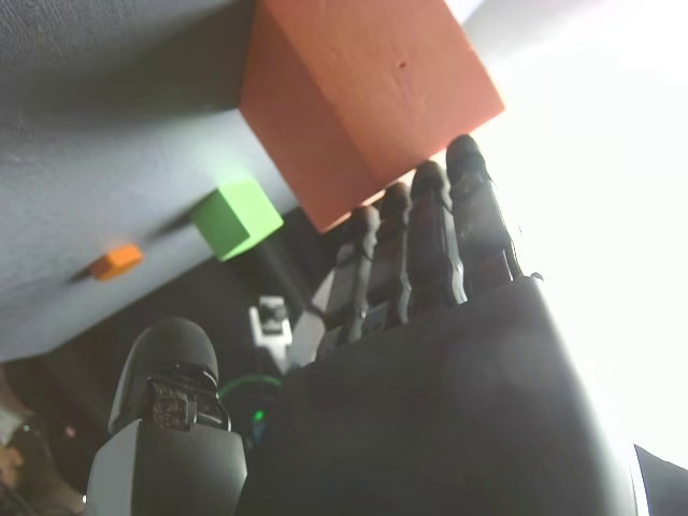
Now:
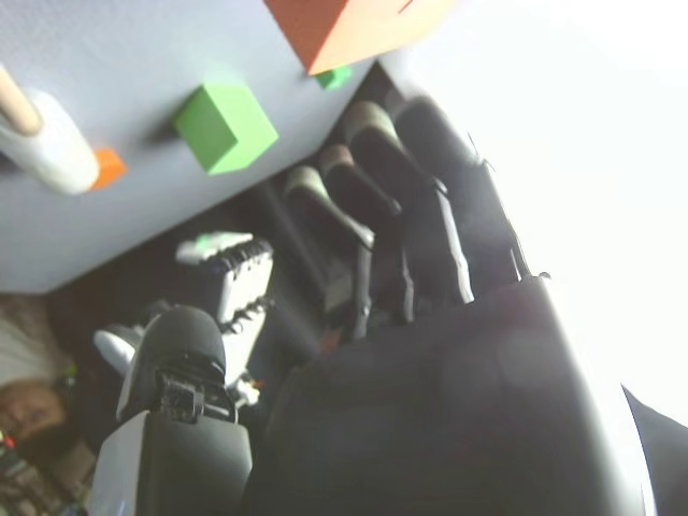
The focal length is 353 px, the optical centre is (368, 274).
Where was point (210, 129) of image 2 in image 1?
[223, 224]
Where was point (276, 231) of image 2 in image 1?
[269, 281]
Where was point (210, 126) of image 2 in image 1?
[223, 221]
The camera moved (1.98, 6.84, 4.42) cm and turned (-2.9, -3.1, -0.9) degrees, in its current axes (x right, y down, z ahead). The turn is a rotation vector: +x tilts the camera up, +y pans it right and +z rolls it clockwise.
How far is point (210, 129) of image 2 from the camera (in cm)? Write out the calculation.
Match in image 1: (223, 224)
Lens distortion: small
Corrected for the turn = (223, 224) rotated by (2.9, 3.1, 0.9) degrees = (245, 205)
Shift in y = 205 - 129 = 76 px
Pixels from centre = 205 - 274 = -69 px
Depth = (focal length * move down - pixels from centre * move ahead) / shift = (353 * 6.84 - (-69) * 4.42) / 76 = (2414.52 - (-304.98)) / 76 = 2719.5 / 76 = 35.8 cm
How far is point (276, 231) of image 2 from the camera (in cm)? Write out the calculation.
Match in image 1: (269, 281)
Lens distortion: small
Corrected for the turn = (269, 281) rotated by (2.9, 3.1, 0.9) degrees = (289, 262)
Shift in y = 262 - 231 = 31 px
Pixels from centre = 262 - 274 = -12 px
Depth = (focal length * move down - pixels from centre * move ahead) / shift = (353 * 6.84 - (-12) * 4.42) / 31 = (2414.52 - (-53.04)) / 31 = 2467.56 / 31 = 79.6 cm
